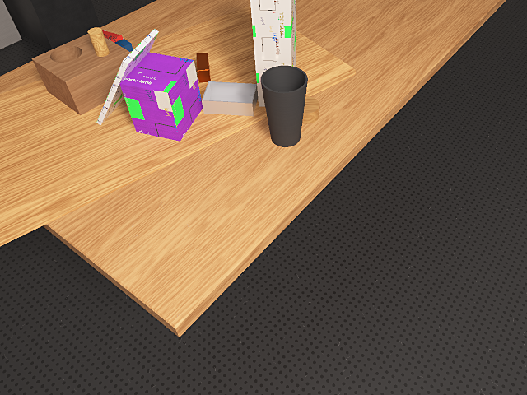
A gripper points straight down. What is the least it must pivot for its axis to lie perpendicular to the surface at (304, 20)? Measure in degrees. 0
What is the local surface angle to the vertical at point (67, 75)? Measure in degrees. 90
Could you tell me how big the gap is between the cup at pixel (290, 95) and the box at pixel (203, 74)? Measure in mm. 177
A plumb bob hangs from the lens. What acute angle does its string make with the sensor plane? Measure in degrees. 49
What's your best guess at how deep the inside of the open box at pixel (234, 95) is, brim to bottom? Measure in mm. 25
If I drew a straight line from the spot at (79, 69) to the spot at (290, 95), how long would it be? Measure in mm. 369
